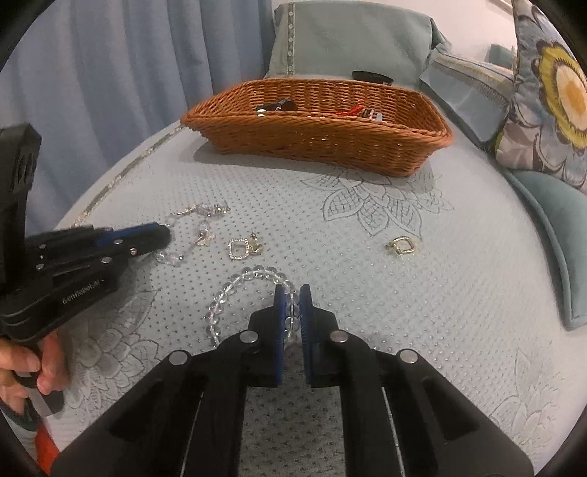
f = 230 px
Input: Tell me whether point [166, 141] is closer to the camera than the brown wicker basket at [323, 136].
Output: No
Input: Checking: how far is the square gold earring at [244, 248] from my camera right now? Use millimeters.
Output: 157
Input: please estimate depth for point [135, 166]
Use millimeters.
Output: 287
